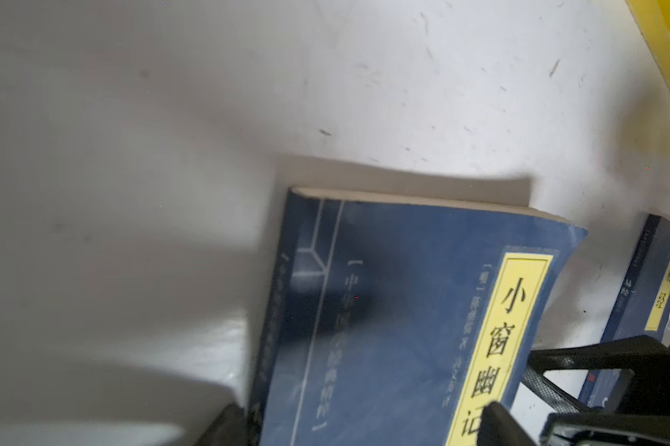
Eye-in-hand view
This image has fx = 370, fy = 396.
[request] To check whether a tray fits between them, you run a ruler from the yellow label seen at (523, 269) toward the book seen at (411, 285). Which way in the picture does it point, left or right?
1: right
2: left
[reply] 2
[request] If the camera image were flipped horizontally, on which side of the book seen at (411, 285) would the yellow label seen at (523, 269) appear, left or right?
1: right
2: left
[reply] 2
